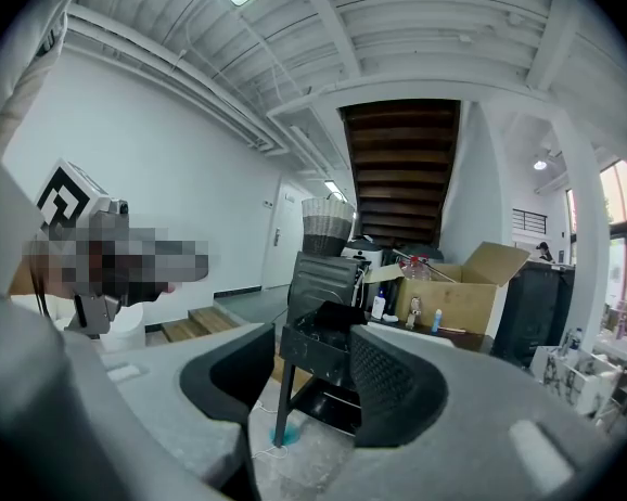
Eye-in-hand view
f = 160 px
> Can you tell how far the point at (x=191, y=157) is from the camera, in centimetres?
141.5 centimetres
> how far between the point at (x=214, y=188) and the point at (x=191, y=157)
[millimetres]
452 millimetres
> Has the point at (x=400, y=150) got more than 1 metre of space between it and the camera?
yep
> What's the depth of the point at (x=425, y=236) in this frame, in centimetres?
240.5 centimetres
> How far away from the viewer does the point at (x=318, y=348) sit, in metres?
0.538 metres
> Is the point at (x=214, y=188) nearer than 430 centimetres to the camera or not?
yep
